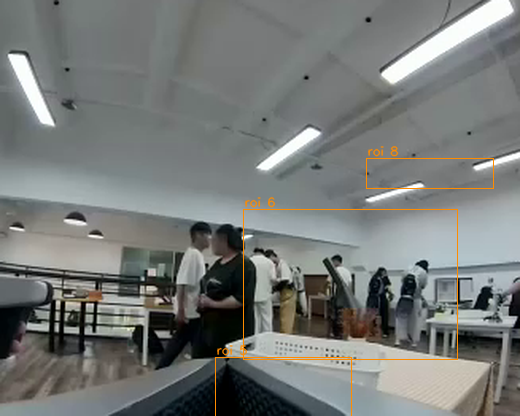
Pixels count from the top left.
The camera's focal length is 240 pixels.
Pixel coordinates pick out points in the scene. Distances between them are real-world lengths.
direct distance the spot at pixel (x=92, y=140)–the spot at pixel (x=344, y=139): 4.25 metres
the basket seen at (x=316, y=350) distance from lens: 0.65 metres
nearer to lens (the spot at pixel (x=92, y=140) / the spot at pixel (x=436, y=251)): the spot at pixel (x=92, y=140)
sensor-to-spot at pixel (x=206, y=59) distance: 2.72 metres
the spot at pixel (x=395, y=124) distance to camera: 3.46 metres
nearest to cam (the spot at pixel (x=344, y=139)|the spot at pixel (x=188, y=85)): the spot at pixel (x=188, y=85)
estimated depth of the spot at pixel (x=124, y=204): 3.63 metres
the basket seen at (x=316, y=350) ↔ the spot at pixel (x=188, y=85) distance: 3.39 metres
